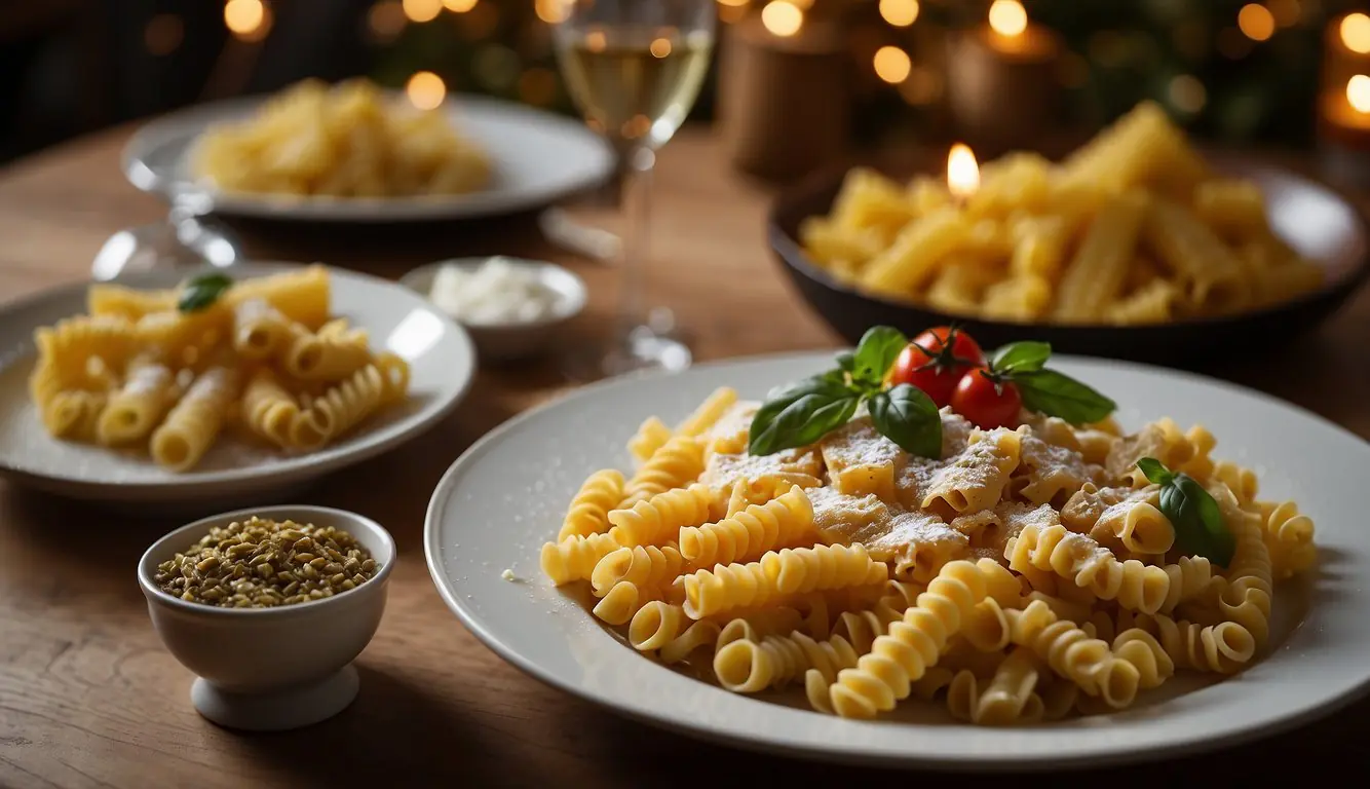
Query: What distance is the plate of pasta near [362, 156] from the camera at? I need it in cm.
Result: 112.6 centimetres.
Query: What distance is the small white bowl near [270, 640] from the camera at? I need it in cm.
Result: 67.1 centimetres.
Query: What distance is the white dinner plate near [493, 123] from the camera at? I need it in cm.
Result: 129.2 centimetres.
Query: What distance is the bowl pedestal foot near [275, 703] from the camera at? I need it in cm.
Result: 69.4 centimetres.
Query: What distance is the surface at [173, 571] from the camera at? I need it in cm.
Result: 69.3 centimetres.
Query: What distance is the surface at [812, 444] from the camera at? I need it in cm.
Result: 74.1 centimetres.
